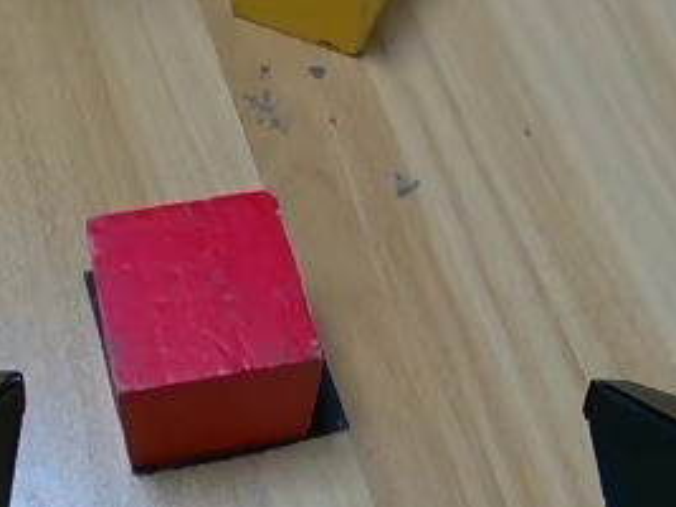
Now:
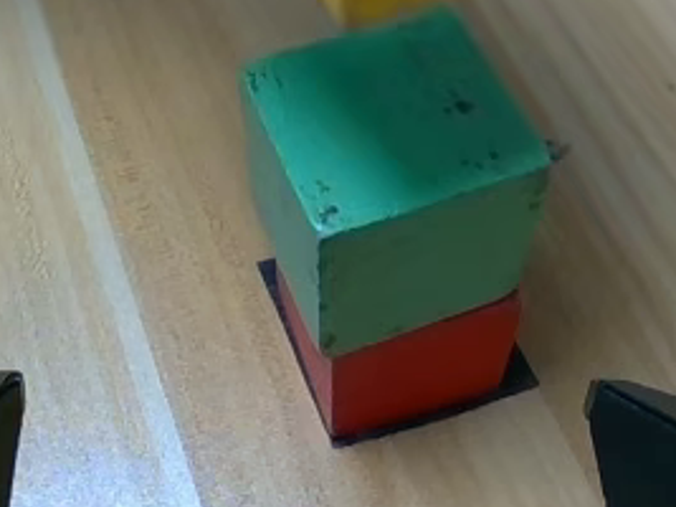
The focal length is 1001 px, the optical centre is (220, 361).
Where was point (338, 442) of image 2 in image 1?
[138, 471]
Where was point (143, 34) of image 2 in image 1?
[2, 16]
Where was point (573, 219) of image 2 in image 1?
[409, 259]
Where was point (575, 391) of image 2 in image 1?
[388, 435]
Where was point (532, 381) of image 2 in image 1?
[343, 424]
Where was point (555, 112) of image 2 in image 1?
[409, 146]
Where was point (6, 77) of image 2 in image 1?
out of view
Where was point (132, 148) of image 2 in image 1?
out of view
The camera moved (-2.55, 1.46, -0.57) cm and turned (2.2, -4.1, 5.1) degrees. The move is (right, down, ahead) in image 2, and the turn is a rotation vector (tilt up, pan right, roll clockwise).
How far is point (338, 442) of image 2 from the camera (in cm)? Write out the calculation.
In image 1: (138, 471)
Lens distortion: small
Corrected for the turn = (138, 471) rotated by (-2.2, 4.1, -5.1) degrees = (221, 513)
Shift in x = 221 − 338 = -117 px
Pixels from centre = 221 − 220 = 1 px
Depth = (focal length × move right − pixels from centre × move ahead) ÷ shift = (1001 × (-2.55) − 1 × (-0.57)) ÷ (-117) = (-2552.55 − (-0.57)) ÷ (-117) = -2551.98 ÷ (-117) = 21.8 cm
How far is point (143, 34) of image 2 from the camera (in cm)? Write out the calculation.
In image 1: (2, 16)
Lens distortion: small
Corrected for the turn = (2, 16) rotated by (-2.2, 4.1, -5.1) degrees = (51, 80)
Shift in x = 51 − 143 = -92 px
Pixels from centre = 51 − 220 = -169 px
Depth = (focal length × move right − pixels from centre × move ahead) ÷ shift = (1001 × (-2.55) − (-169) × (-0.57)) ÷ (-92) = (-2552.55 − 96.33) ÷ (-92) = -2648.88 ÷ (-92) = 28.8 cm
